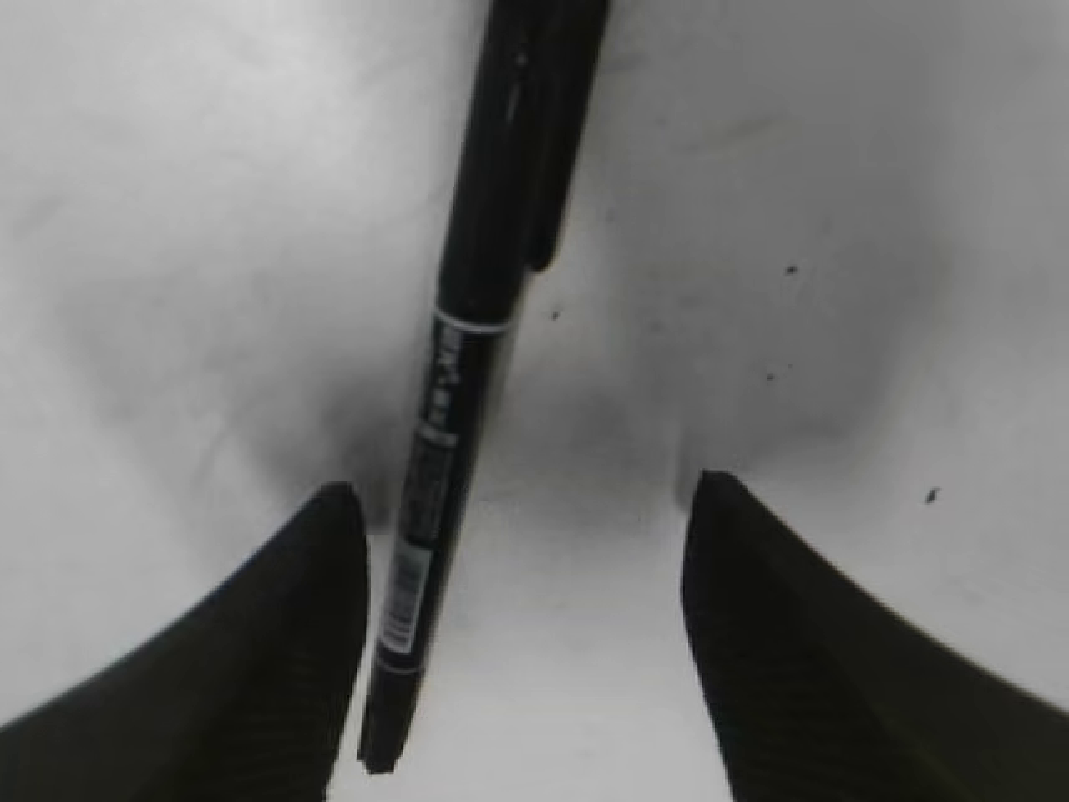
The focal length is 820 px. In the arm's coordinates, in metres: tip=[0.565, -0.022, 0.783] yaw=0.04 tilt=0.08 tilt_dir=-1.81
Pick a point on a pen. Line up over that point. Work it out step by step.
Pen: at (476, 385)
Where the gripper would land: (529, 500)
Offset right in the picture ≈ -0.008 m
Offset up in the picture ≈ 0.025 m
Picture right, in the arm's axes = (cos(yaw), sin(yaw)) = (cos(0.04), sin(0.04)) = (0.999, 0.040)
Picture up, in the arm's axes = (-sin(yaw), cos(yaw)) = (-0.040, 0.999)
Move = offset right × picture right + offset up × picture up = -0.008 × (0.999, 0.040) + 0.025 × (-0.040, 0.999) = (-0.009, 0.025) m
New position = tip + move = (0.565, -0.022) + (-0.009, 0.025) = (0.556, 0.003) m
Length of the move = √((-0.009)² + 0.025²) = 0.027 m
Lined up to begin with (within 0.02 m)? 0.027 ≥ 0.02, so no
